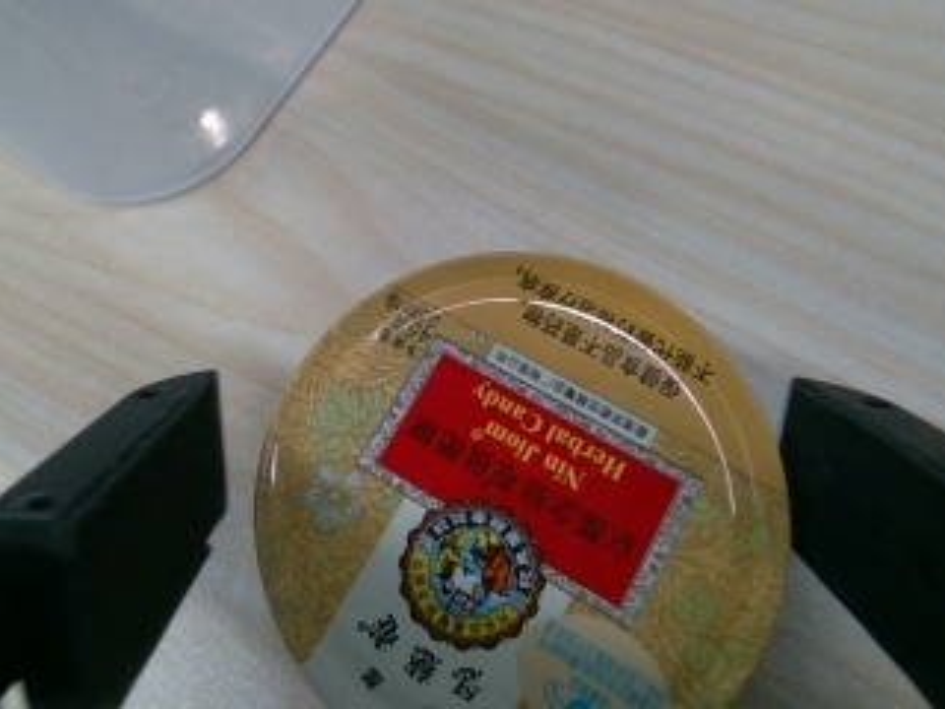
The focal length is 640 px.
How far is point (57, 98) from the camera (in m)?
0.135
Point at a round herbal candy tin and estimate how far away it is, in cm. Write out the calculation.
Pixel: (524, 521)
Opposite edges: (258, 481), (784, 481)
Size in pixels = 784 − 258 = 526 px
Physical size ≈ 6.9 cm
Distance = focal length × physical size ÷ size in pixels = 640 × 6.9 ÷ 526 = 8.4 cm
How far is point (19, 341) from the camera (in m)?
0.120
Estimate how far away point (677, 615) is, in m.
0.078
